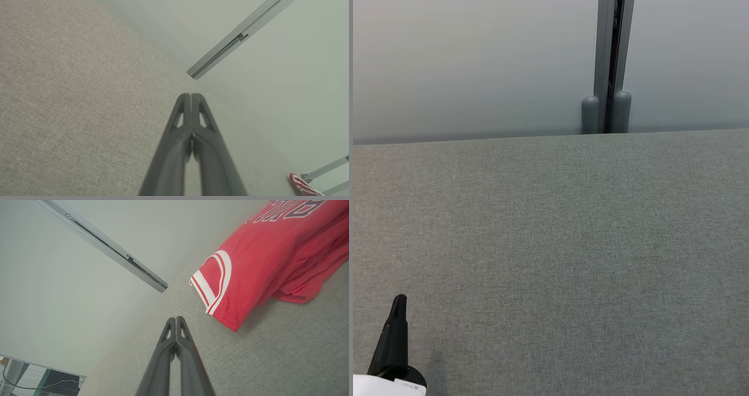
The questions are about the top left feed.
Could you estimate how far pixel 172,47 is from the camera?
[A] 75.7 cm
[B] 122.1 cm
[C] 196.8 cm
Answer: A
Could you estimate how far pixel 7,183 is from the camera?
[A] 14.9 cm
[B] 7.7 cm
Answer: A
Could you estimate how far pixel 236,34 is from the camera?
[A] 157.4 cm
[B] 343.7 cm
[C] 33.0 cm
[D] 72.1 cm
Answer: D
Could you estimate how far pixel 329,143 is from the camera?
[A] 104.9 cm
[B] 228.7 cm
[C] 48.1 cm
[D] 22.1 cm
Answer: A
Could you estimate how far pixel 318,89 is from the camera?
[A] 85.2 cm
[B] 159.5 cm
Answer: A
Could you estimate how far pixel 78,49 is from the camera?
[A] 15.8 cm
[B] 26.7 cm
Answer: B
